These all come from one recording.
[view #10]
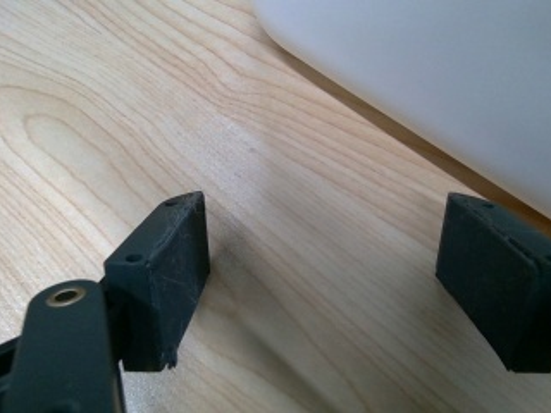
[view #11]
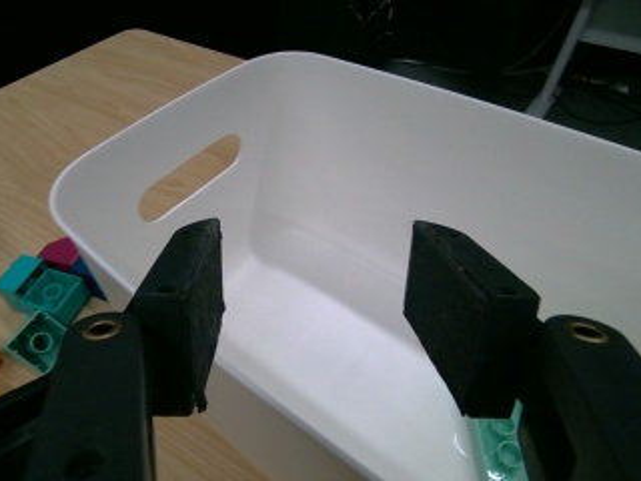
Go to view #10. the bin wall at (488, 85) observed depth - 8.4 cm
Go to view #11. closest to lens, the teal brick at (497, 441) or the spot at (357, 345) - the teal brick at (497, 441)
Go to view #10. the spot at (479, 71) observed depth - 8.4 cm
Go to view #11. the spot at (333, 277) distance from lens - 32.6 cm
